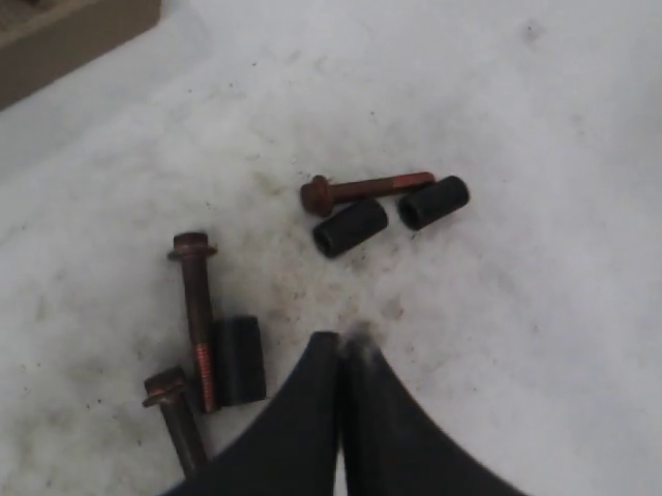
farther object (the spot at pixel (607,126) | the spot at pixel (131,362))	spot at pixel (607,126)
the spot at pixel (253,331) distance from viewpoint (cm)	20.8
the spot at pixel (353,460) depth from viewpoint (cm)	9.0
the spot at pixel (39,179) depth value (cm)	21.7
